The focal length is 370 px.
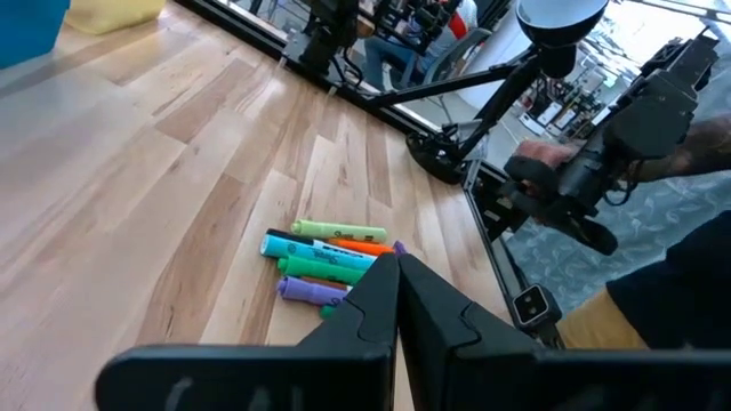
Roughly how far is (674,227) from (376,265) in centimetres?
257.8

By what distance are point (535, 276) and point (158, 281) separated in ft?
9.697

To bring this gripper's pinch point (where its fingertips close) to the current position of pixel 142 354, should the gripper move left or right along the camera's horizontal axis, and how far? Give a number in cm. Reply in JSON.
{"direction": "left", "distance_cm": 3.1}

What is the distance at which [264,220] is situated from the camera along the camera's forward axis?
1.227ft

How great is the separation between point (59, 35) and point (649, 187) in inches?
106.94

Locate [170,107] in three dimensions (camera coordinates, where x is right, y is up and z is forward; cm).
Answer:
(-22.6, 11.6, 42.2)

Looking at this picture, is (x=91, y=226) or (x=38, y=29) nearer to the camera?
(x=91, y=226)

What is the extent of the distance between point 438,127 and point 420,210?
0.346m

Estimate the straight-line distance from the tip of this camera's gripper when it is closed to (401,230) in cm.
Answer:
39.8

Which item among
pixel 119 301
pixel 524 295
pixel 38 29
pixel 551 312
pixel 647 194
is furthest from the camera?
pixel 647 194

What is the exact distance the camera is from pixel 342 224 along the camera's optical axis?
415mm

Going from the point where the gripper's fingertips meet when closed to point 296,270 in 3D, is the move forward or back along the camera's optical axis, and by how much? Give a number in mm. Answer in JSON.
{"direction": "forward", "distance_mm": 223}

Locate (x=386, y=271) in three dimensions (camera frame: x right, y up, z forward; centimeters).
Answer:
(0.5, -1.5, 9.1)

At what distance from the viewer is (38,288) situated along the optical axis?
8.80 inches

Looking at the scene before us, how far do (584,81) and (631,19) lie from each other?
0.863 metres

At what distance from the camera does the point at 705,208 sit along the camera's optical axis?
192.5cm

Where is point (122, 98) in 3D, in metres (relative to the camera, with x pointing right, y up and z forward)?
(-0.259, 0.117, 0.388)

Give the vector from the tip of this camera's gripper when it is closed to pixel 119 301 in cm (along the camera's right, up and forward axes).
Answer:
(-17.5, -4.3, 13.4)

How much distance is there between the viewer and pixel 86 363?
21.0 centimetres

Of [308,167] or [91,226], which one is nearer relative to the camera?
[91,226]

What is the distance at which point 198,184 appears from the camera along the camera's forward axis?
359 millimetres

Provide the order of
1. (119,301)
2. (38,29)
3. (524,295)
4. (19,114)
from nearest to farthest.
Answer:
1. (119,301)
2. (19,114)
3. (38,29)
4. (524,295)

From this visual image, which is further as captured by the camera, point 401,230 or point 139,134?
point 401,230

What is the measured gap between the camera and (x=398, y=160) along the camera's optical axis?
67.4 cm

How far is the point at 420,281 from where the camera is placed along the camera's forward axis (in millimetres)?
85

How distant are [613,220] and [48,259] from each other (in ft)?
9.132

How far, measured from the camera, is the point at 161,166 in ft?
1.148
